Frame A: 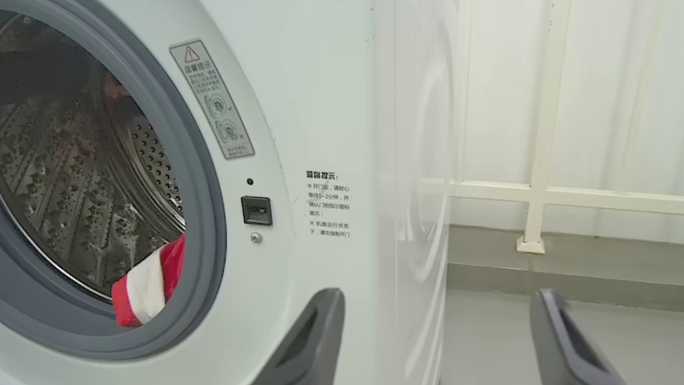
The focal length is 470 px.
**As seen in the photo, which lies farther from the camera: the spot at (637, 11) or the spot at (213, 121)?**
the spot at (637, 11)

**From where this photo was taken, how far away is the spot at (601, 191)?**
118.3 centimetres

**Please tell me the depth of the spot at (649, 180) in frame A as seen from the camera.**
118.8 centimetres

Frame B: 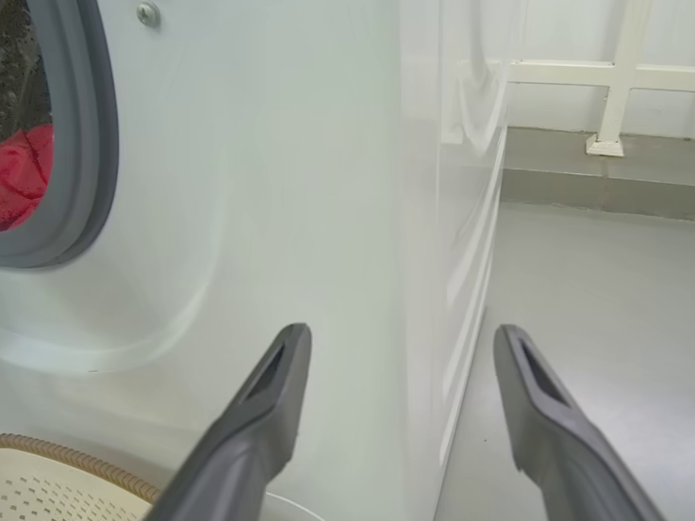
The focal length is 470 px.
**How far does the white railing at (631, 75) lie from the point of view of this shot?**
92.3 centimetres

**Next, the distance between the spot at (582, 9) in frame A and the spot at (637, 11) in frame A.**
13.2 centimetres

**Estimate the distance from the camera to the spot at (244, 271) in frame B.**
21.8 centimetres

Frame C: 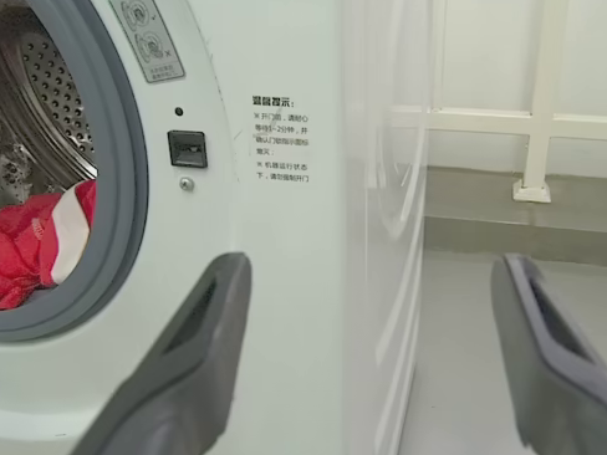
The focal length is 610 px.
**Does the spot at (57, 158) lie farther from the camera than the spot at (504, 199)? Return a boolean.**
false

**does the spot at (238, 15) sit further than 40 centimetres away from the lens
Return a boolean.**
false

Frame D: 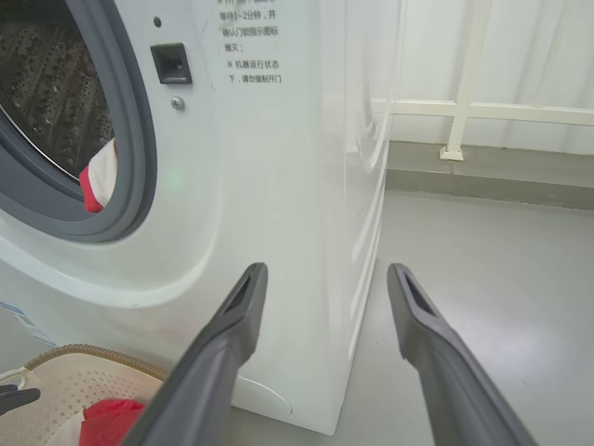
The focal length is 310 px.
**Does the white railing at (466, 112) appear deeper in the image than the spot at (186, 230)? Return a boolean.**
true

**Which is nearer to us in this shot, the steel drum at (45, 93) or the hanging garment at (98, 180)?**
the hanging garment

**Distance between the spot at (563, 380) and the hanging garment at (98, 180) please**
74.9 centimetres

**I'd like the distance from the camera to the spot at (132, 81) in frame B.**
20.7 centimetres

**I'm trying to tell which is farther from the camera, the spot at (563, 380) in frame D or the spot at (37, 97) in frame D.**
the spot at (37, 97) in frame D

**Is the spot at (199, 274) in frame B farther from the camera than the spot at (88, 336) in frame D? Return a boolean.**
false

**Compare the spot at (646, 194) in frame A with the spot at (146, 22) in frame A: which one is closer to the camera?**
the spot at (146, 22) in frame A

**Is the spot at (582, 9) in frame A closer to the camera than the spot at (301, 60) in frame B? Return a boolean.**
false

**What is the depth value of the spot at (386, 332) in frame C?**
55.9 centimetres

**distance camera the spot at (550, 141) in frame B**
108.2 centimetres

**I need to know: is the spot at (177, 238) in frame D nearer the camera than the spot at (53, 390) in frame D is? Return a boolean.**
true

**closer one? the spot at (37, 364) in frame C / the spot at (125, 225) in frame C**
the spot at (125, 225) in frame C

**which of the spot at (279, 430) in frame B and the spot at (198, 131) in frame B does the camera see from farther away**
the spot at (198, 131) in frame B

